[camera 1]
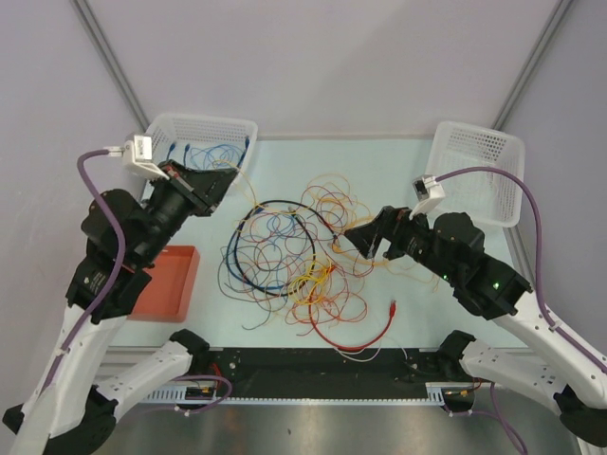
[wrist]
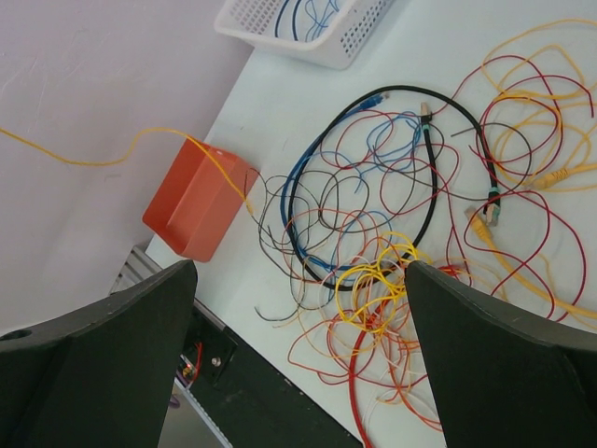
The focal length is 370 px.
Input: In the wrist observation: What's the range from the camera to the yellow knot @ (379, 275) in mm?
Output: 433 millimeters
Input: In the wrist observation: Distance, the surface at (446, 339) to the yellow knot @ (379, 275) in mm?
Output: 330 millimeters
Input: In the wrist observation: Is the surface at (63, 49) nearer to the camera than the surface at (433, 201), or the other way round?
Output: The surface at (433, 201)
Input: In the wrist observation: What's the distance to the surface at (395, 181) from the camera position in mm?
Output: 489 millimeters
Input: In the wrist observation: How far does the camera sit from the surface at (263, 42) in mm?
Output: 616 millimeters
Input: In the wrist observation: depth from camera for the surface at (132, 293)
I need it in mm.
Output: 104 millimeters
